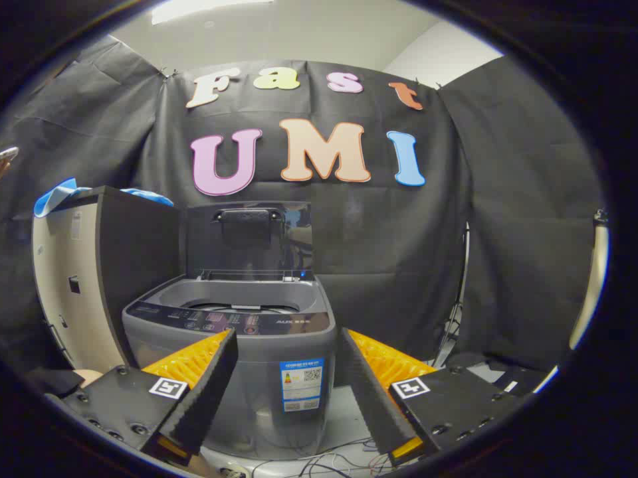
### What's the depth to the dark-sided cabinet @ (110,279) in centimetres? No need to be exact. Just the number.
24

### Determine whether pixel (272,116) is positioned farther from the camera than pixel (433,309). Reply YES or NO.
NO

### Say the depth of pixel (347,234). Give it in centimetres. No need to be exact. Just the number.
77

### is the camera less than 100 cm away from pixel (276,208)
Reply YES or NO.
YES

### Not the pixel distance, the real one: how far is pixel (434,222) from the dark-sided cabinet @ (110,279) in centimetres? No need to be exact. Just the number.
103

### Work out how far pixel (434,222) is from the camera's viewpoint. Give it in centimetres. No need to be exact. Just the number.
82

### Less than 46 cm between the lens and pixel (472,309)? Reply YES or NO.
NO

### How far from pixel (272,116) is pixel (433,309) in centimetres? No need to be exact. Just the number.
117

